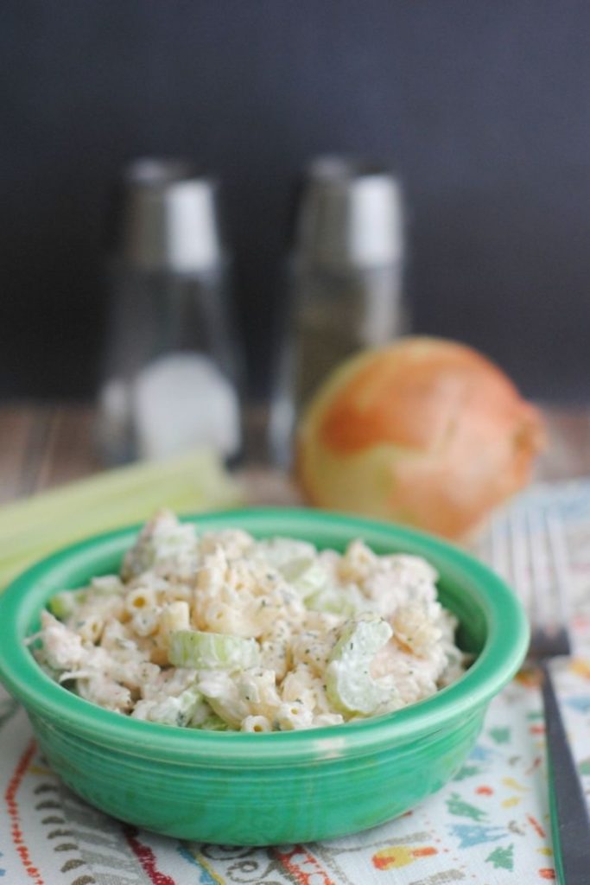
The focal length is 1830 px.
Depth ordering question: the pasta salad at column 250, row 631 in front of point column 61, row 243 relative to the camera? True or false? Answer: True.
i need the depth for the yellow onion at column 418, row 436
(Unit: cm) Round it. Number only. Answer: 65
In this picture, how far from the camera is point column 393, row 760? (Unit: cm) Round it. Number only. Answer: 48
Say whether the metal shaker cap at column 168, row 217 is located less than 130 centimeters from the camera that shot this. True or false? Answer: True.
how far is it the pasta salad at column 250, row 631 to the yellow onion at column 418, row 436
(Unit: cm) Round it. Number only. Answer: 16
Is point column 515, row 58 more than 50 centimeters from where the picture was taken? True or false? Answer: True.
